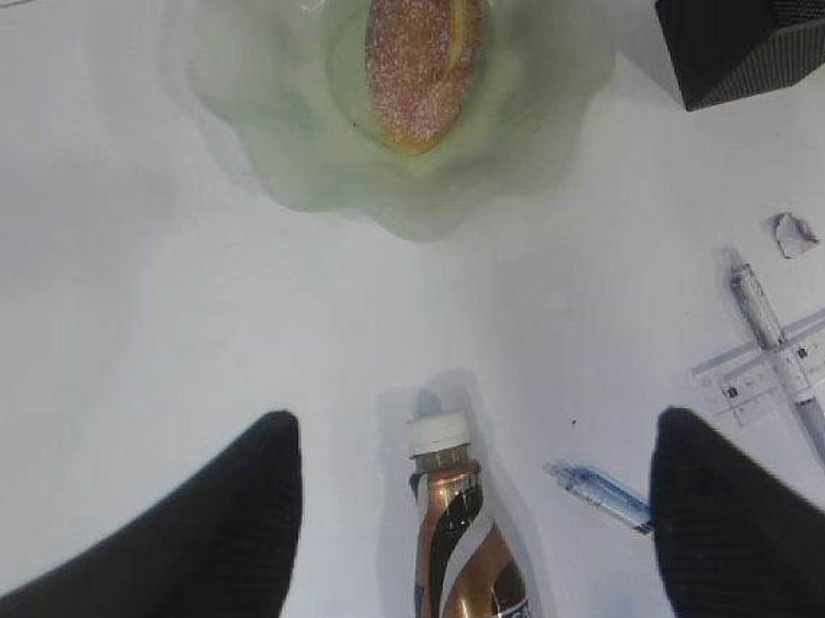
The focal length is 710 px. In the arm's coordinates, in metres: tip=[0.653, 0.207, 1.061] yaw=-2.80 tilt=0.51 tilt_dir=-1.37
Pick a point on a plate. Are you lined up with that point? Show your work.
Plate: pixel (262, 139)
Spot straight below the gripper: (429, 396)
Offset right in the picture ~ -0.089 m
Offset up in the picture ~ 0.130 m
Picture right, in the arm's axes = (cos(yaw), sin(yaw)) = (cos(-2.80), sin(-2.80)) = (-0.942, -0.335)
Picture up, in the arm's axes = (-sin(yaw), cos(yaw)) = (0.335, -0.942)
Move = offset right * picture right + offset up * picture up = -0.089 * (-0.942, -0.335) + 0.130 * (0.335, -0.942) = (0.127, -0.093) m
Target = tip + move = (0.653, 0.207) + (0.127, -0.093) = (0.780, 0.114) m
Length of the move = sqrt(0.127**2 + (-0.093)**2) = 0.157 m
Lined up (within 0.02 m)? 0.157 >= 0.02, so no
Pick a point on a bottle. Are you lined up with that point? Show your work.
Bottle: pixel (463, 559)
Spot straight below the gripper: (429, 396)
Offset right in the picture ~ 0.017 m
Offset up in the picture ~ -0.075 m
Picture right, in the arm's axes = (cos(yaw), sin(yaw)) = (cos(-2.80), sin(-2.80)) = (-0.942, -0.335)
Picture up, in the arm's axes = (-sin(yaw), cos(yaw)) = (0.335, -0.942)
Move = offset right * picture right + offset up * picture up = 0.017 * (-0.942, -0.335) + (-0.075) * (0.335, -0.942) = (-0.041, 0.065) m
Target = tip + move = (0.653, 0.207) + (-0.041, 0.065) = (0.612, 0.272) m
Length of the move = sqrt((-0.041)**2 + 0.065**2) = 0.077 m
Lined up (within 0.02 m)? 0.077 >= 0.02, so no
